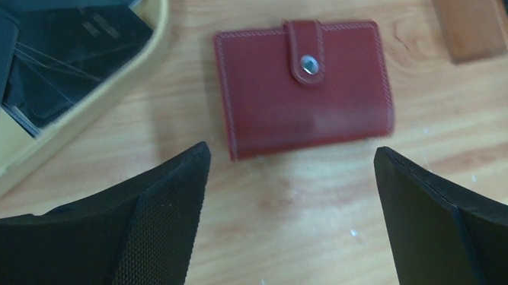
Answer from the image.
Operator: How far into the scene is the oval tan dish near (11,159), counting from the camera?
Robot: about 14.0 centimeters
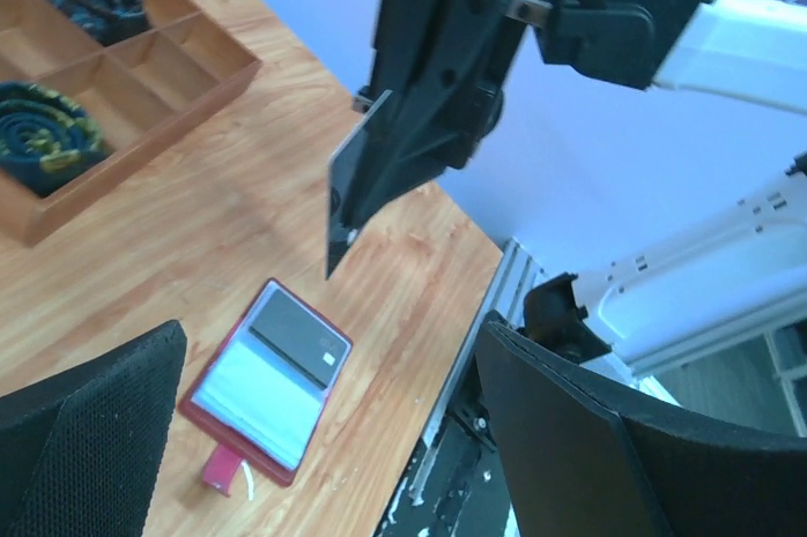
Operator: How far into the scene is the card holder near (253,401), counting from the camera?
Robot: about 38.5 centimeters
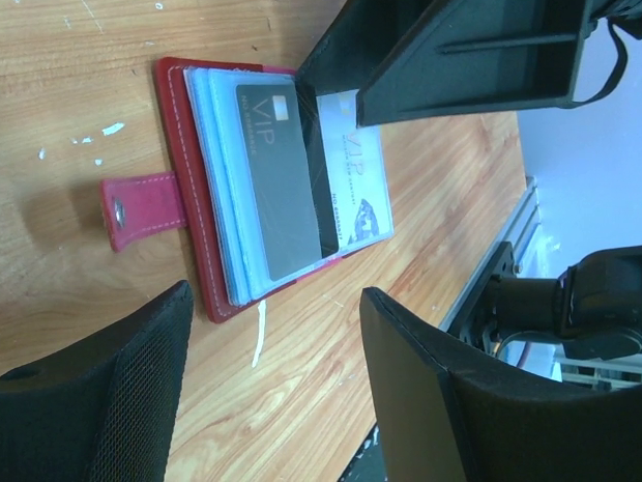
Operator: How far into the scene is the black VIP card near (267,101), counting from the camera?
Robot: about 19.7 centimeters
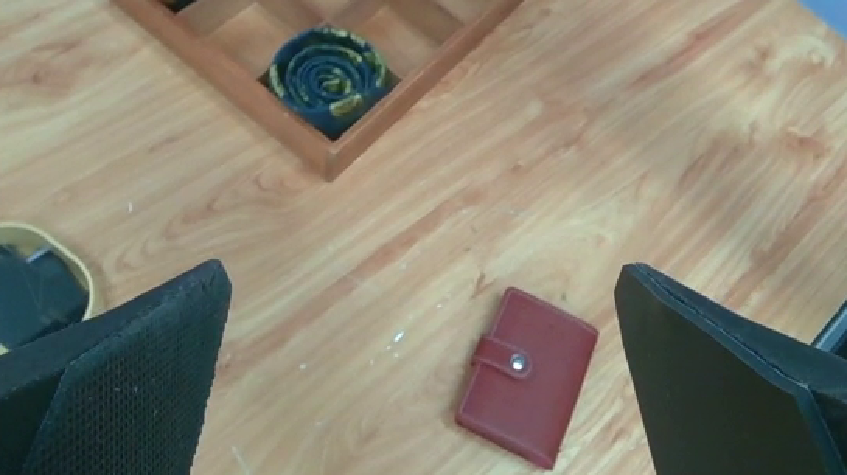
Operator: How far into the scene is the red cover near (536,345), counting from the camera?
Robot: about 47.3 centimeters
